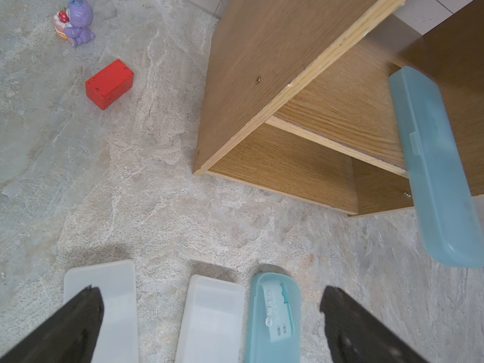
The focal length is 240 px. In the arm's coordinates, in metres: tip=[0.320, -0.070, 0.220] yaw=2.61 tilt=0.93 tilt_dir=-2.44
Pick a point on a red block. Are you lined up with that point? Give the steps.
Red block: pixel (110, 83)
Spot straight below the gripper: (139, 275)
Offset right in the picture ≈ -0.063 m
Offset up in the picture ≈ 0.208 m
Picture right, in the arm's axes = (cos(yaw), sin(yaw)) = (cos(2.61), sin(2.61)) = (-0.862, 0.507)
Picture up, in the arm's axes = (-sin(yaw), cos(yaw)) = (-0.507, -0.862)
Move = offset right × picture right + offset up × picture up = -0.063 × (-0.862, 0.507) + 0.208 × (-0.507, -0.862) = (-0.051, -0.211) m
Target = tip + move = (0.320, -0.070) + (-0.051, -0.211) = (0.269, -0.281) m
Distance to move = √((-0.051)² + (-0.211)²) = 0.217 m
Lined up (within 0.02 m)? 0.217 ≥ 0.02, so no
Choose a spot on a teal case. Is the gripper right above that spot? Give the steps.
Teal case: pixel (273, 334)
Spot straight below the gripper: (139, 275)
Offset right in the picture ≈ 0.170 m
Offset up in the picture ≈ -0.066 m
Picture right, in the arm's axes = (cos(yaw), sin(yaw)) = (cos(2.61), sin(2.61)) = (-0.862, 0.507)
Picture up, in the arm's axes = (-sin(yaw), cos(yaw)) = (-0.507, -0.862)
Move = offset right × picture right + offset up × picture up = 0.170 × (-0.862, 0.507) + (-0.066) × (-0.507, -0.862) = (-0.113, 0.143) m
Target = tip + move = (0.320, -0.070) + (-0.113, 0.143) = (0.207, 0.073) m
Distance to move = √((-0.113)² + 0.143²) = 0.182 m
Lined up (within 0.02 m)? 0.182 ≥ 0.02, so no
